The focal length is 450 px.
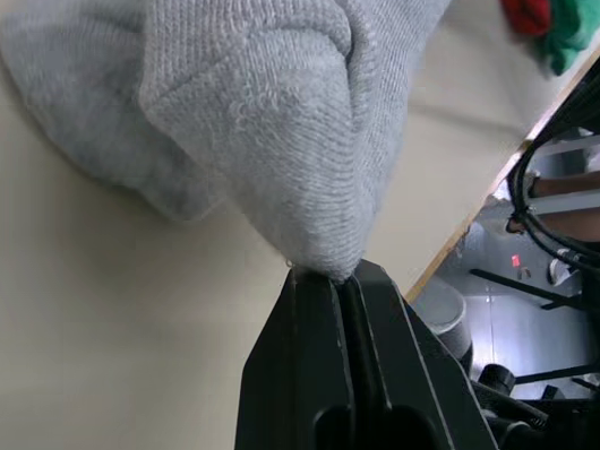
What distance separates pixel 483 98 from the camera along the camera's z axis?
10.81 inches

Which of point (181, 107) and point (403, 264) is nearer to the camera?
point (181, 107)

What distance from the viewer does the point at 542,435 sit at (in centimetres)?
32.3

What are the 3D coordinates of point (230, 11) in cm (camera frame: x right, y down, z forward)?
(-1.0, -3.1, 6.4)

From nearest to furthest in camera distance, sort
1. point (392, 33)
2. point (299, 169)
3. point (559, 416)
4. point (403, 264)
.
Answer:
1. point (299, 169)
2. point (392, 33)
3. point (403, 264)
4. point (559, 416)

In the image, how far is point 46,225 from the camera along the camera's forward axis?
0.11 meters

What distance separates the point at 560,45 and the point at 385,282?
337mm

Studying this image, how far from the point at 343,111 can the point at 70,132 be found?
7.7 cm

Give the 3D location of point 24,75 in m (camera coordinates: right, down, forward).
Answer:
(-0.066, -0.036, 0.104)

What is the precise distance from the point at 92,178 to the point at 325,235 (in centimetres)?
7.6

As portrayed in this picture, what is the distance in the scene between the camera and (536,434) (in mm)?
326

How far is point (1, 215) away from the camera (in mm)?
103

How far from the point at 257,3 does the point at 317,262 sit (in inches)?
1.53

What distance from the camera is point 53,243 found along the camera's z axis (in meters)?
0.11

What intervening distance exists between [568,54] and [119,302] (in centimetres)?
35.6

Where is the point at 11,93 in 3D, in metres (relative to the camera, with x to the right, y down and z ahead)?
(-0.070, -0.032, 0.105)

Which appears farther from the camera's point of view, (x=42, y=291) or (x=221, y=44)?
(x=42, y=291)

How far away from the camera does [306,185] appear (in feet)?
0.21

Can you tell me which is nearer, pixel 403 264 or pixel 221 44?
pixel 221 44

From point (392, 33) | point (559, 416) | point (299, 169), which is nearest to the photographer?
point (299, 169)

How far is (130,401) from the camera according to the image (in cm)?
11.3

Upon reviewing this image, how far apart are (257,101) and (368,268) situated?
0.03 metres

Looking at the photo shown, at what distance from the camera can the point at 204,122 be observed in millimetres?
64
